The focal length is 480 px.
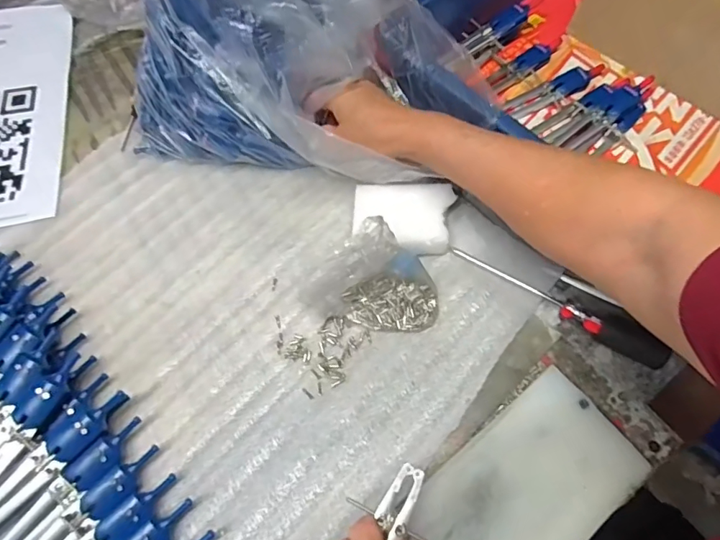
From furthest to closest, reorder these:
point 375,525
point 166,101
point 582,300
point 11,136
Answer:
point 11,136 → point 166,101 → point 582,300 → point 375,525

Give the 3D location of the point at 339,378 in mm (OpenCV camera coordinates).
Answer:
(-16, 83, 370)

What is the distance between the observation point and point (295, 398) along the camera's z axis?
36.4cm

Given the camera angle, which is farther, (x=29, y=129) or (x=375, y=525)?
(x=29, y=129)

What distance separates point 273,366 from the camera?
1.240 ft

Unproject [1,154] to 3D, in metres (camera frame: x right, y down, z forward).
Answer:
(-0.354, -0.113, 0.491)

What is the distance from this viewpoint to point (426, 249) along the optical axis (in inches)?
15.51

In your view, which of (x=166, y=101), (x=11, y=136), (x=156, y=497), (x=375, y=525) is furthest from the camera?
(x=11, y=136)

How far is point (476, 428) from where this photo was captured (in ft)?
1.133

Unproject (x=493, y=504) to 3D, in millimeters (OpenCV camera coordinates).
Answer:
(90, 157, 319)

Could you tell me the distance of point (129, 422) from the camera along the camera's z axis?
35.6cm

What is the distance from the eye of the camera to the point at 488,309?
381 mm

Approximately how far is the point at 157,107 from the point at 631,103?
1.403ft

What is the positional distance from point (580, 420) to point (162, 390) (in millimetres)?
311

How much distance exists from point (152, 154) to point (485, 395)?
1.234ft

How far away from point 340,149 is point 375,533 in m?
0.266

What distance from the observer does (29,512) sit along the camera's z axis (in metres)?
0.325

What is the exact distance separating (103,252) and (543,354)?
384mm

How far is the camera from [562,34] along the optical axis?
508mm

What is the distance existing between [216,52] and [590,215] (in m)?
0.310

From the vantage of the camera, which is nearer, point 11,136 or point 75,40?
point 11,136

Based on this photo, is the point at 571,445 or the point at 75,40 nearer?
the point at 571,445

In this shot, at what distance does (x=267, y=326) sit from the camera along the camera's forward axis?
39.2 centimetres
